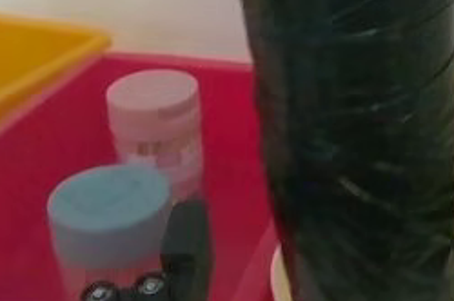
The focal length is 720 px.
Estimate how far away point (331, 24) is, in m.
0.125
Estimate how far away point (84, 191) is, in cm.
29.7
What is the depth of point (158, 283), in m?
0.131
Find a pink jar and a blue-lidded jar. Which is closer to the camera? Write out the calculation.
Pink jar: pixel (153, 116), depth ≈ 37.1 cm
Blue-lidded jar: pixel (109, 209), depth ≈ 28.7 cm
Comparison: 28.7 < 37.1
Answer: blue-lidded jar
